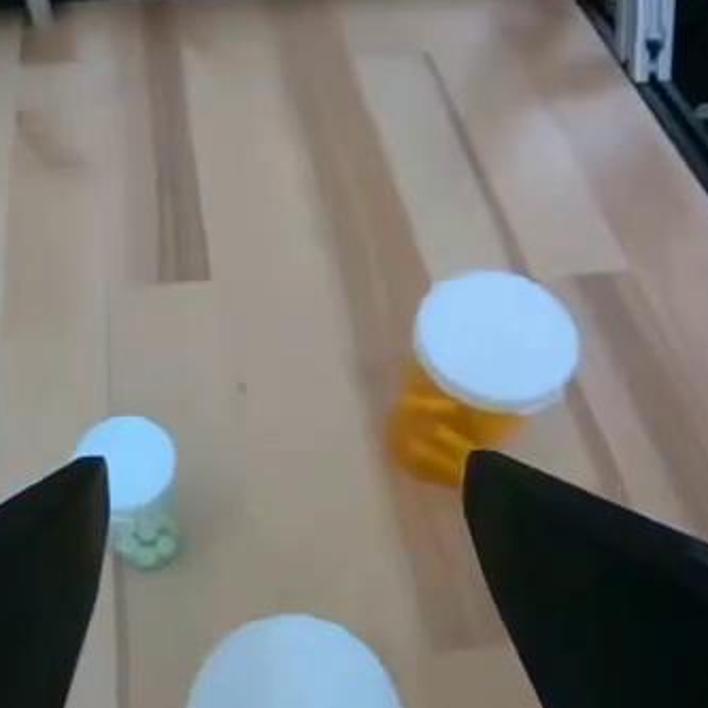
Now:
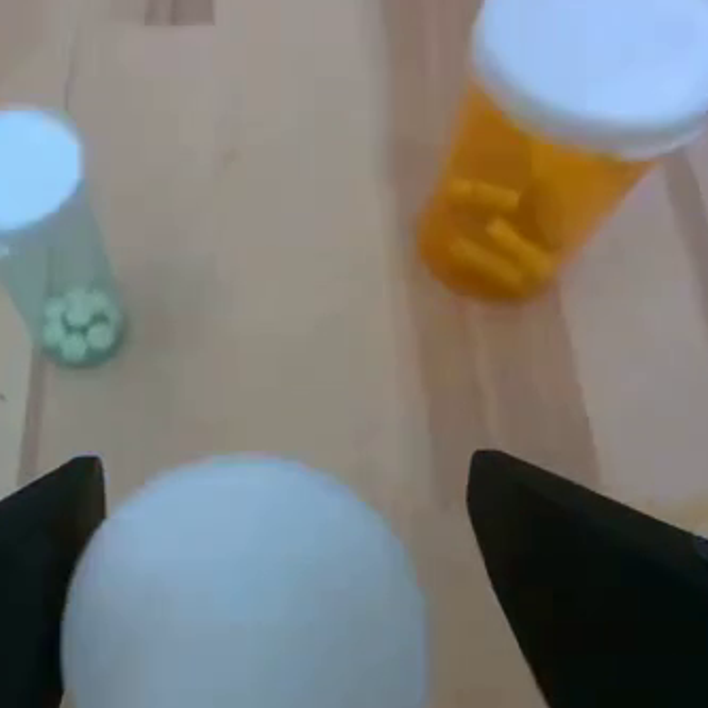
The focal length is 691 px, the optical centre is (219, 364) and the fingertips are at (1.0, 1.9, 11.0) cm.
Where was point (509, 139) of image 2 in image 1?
[443, 393]
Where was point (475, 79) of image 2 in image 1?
[414, 358]
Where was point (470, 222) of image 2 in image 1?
[422, 427]
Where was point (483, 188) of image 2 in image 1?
[429, 403]
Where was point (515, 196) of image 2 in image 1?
[452, 407]
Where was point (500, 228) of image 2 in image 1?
[444, 432]
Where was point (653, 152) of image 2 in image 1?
[536, 406]
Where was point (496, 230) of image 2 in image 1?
[441, 434]
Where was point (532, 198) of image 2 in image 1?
[464, 411]
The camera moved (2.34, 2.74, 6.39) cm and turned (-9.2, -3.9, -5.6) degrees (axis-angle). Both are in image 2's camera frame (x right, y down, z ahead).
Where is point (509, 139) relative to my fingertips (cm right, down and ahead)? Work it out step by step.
Match in image 1: (443, 393)
Lens distortion: small
Without the rotation = (443, 393) rotated by (9.2, 3.9, 5.6) degrees = (499, 306)
Disparity in y = 306 − 139 = 167 px
Pixels from centre = 306 − 364 = -58 px
Depth = (focal length × move down − pixels from centre × move ahead) / disparity = (691 × 2.74 − (-58) × 6.39) / 167 = (1893.34 − (-370.62)) / 167 = 2263.96 / 167 = 13.6 cm
Right of the camera = (x − centre x) × depth / focal length = (509 − 219) × 13.6 / 691 = 5.7 cm
Down from the camera = (y − centre y) × depth / focal length = (139 − 364) × 13.6 / 691 = -4.4 cm
Offset = (right, down, depth) − fingertips = (5.7, -4.4, 13.6) − (1.0, 1.9, 11.0) = (4.7, -6.3, 2.6) cm
Between the fingers? no
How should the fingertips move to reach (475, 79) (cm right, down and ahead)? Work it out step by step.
Match in image 1: (414, 358)
Lens distortion: small
Without the rotation = (414, 358) rotated by (9.2, 3.9, 5.6) degrees = (474, 267)
Disparity in y = 267 − 79 = 188 px
Pixels from centre = 267 − 364 = -97 px
Depth = (focal length × move down − pixels from centre × move ahead) / disparity = (691 × 2.74 − (-97) × 6.39) / 188 = (1893.34 − (-619.83)) / 188 = 2513.17 / 188 = 13.4 cm
Right of the camera = (x − centre x) × depth / focal length = (475 − 219) × 13.4 / 691 = 5.0 cm
Down from the camera = (y − centre y) × depth / focal length = (79 − 364) × 13.4 / 691 = -5.5 cm
Offset = (right, down, depth) − fingertips = (5.0, -5.5, 13.4) − (1.0, 1.9, 11.0) = (4.0, -7.4, 2.4) cm
Between the fingers? no
